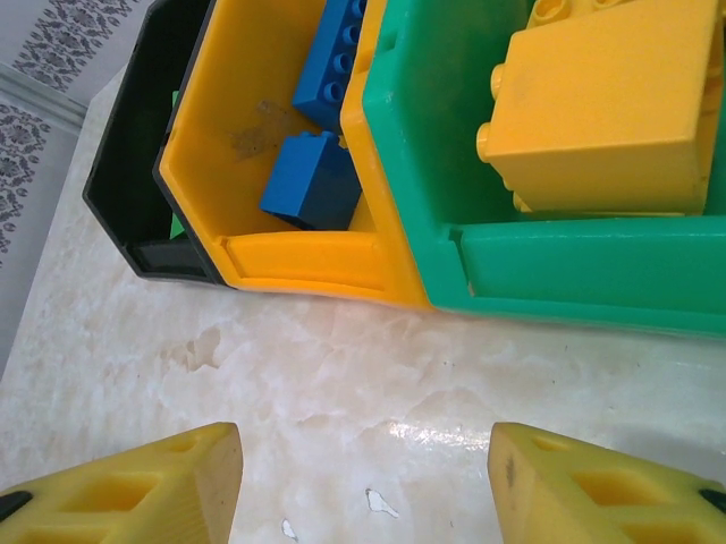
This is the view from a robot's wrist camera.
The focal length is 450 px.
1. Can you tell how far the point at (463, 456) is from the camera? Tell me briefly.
Maybe 6.0 inches.
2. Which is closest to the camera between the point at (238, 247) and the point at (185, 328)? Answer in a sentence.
The point at (238, 247) is closest.
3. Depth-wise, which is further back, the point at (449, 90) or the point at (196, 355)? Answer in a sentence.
The point at (196, 355) lies farther out.
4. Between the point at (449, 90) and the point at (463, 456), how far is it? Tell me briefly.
4.6 inches
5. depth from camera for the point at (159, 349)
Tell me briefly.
Maybe 12.7 inches.
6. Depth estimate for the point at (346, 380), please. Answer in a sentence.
The depth is 7.8 inches.
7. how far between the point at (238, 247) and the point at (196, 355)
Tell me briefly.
Best guess: 4.7 inches.
